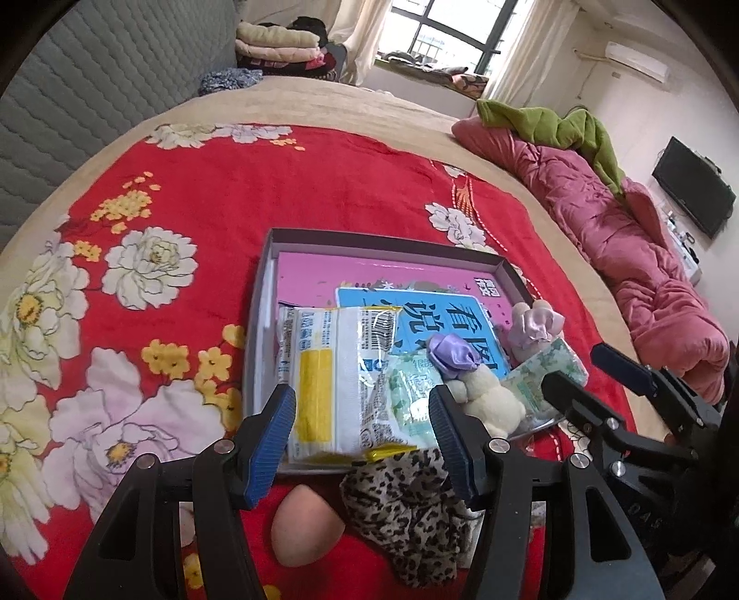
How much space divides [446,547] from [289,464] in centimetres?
11.7

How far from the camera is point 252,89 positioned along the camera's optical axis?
764 millimetres

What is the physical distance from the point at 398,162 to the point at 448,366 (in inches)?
17.24

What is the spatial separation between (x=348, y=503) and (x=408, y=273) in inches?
9.58

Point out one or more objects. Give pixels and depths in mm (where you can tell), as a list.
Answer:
- peach sponge [300, 526]: 115 mm
- white-yellow tissue pack [333, 369]: 170 mm
- leopard scrunchie [407, 508]: 144 mm
- red blanket [208, 194]: 298 mm
- pink quilt [647, 259]
- shallow grey box [384, 242]: 306 mm

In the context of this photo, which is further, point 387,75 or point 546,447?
point 387,75

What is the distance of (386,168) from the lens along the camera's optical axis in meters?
0.46

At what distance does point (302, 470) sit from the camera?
138mm

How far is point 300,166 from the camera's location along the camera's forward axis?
1.275 feet

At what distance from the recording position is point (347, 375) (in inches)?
6.66

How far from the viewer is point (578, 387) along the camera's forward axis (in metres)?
0.11

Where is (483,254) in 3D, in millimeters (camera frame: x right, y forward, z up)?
(155, 344, 81)

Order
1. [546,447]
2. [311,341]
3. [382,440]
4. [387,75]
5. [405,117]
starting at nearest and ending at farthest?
[382,440]
[311,341]
[546,447]
[405,117]
[387,75]

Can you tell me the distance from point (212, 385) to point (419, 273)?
24.4 centimetres

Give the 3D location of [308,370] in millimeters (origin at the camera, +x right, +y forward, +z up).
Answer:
(-34, 171, -33)

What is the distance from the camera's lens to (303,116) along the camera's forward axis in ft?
1.97

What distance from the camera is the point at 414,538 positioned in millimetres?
133

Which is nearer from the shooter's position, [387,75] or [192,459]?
[192,459]
